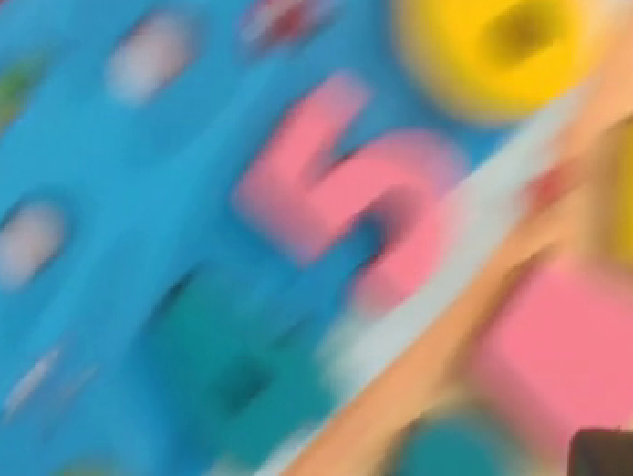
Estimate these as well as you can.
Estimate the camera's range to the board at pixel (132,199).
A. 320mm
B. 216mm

B

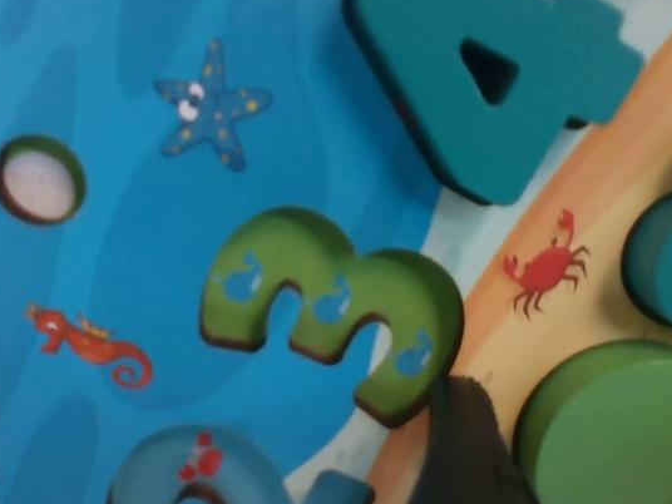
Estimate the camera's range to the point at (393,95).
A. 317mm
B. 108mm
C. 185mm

B

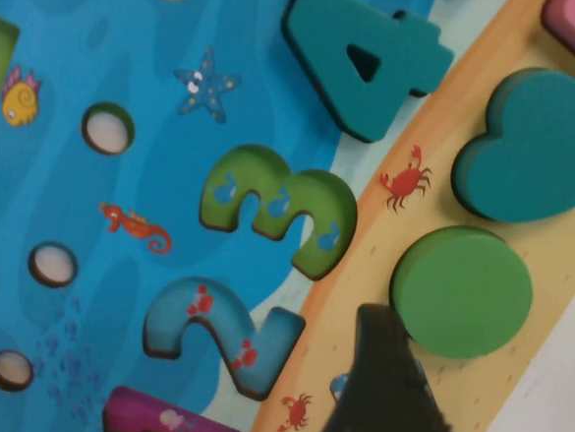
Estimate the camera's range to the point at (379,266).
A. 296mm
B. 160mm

B

